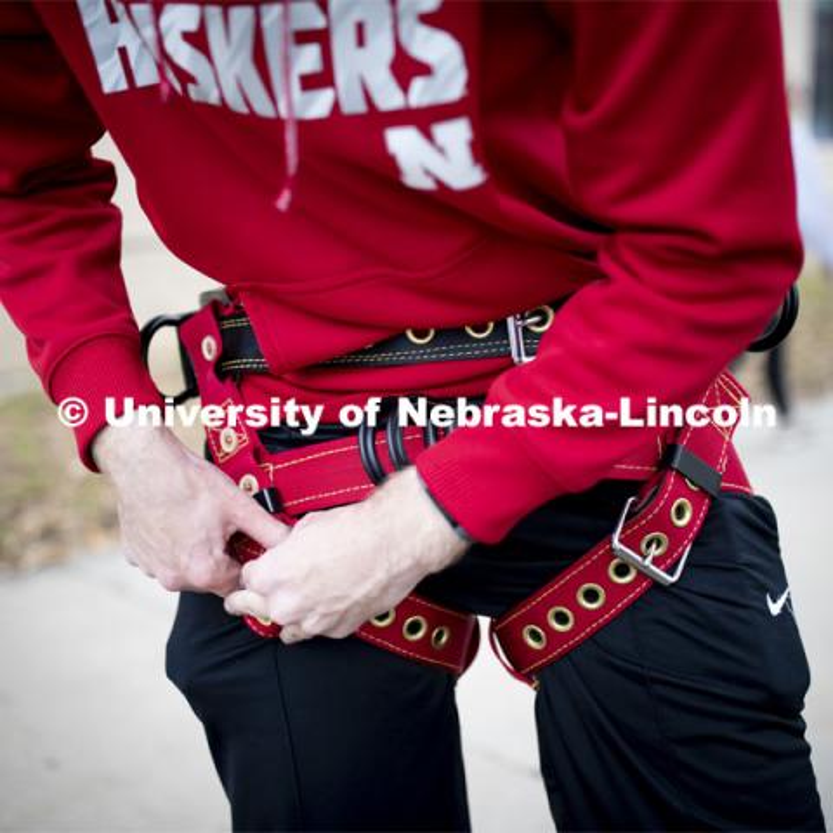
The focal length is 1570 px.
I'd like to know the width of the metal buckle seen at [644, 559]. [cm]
About 5.9 centimeters, judging by the image.
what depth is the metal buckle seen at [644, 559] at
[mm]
About 1168 millimeters from the camera.
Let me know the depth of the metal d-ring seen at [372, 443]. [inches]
Maybe 47.5 inches.
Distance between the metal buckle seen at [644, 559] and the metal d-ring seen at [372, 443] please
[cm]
The distance is about 22.5 centimeters.
